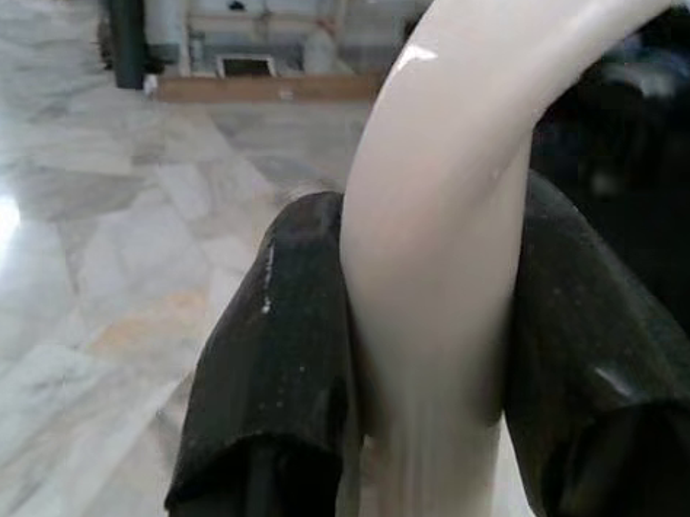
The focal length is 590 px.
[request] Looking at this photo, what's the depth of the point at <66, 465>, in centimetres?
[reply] 97.3cm
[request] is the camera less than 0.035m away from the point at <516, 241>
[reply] No
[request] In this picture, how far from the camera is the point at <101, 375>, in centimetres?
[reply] 112.3cm
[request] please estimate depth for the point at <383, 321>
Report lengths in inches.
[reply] 2.7in
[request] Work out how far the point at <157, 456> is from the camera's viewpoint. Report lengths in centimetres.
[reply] 99.1cm
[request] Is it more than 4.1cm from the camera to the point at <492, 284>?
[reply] Yes
